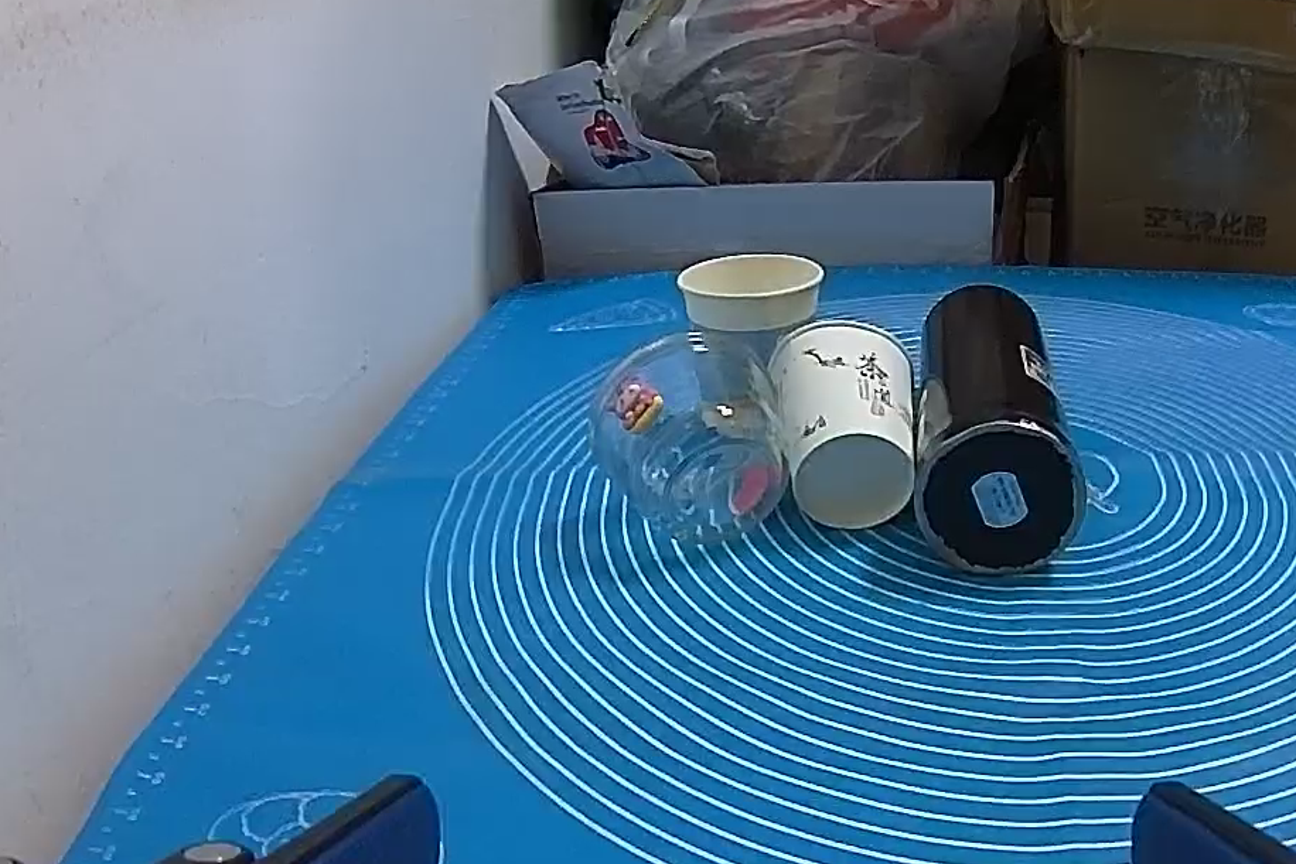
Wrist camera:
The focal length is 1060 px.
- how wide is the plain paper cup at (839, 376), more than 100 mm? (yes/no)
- No.
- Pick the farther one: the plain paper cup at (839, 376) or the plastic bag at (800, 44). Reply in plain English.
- Looks like the plastic bag.
